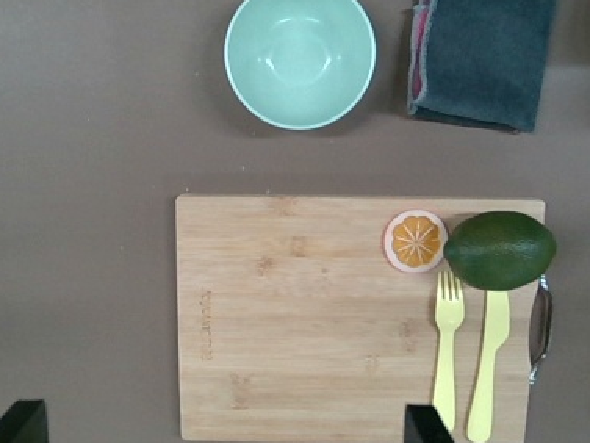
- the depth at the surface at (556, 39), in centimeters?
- Close to 53.3 centimeters.
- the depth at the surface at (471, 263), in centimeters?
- Close to 50.7 centimeters.
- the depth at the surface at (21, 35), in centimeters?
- Close to 52.5 centimeters.
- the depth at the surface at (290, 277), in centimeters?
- Close to 55.7 centimeters.
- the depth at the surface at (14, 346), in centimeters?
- Close to 58.0 centimeters.
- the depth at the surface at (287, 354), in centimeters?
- Close to 57.2 centimeters.
